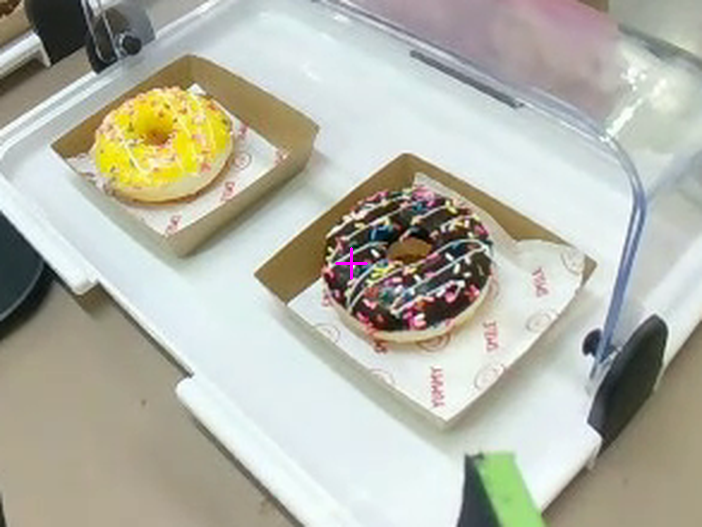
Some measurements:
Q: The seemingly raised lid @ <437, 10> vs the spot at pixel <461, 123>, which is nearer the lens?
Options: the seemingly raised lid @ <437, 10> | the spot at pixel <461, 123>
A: the seemingly raised lid @ <437, 10>
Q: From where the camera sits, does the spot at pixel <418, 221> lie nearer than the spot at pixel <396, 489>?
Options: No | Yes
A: No
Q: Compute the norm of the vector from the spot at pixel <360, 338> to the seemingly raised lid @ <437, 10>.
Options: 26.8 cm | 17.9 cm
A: 17.9 cm
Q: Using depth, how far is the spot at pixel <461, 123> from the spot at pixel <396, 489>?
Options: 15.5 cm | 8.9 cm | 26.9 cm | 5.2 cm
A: 26.9 cm
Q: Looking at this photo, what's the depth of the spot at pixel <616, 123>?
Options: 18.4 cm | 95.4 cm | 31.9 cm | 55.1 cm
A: 31.9 cm
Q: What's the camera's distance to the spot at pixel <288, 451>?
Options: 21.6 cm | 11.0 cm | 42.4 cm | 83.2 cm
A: 42.4 cm
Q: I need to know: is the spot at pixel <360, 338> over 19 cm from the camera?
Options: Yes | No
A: Yes
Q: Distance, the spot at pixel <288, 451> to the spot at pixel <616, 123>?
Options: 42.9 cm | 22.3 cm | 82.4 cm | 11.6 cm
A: 22.3 cm
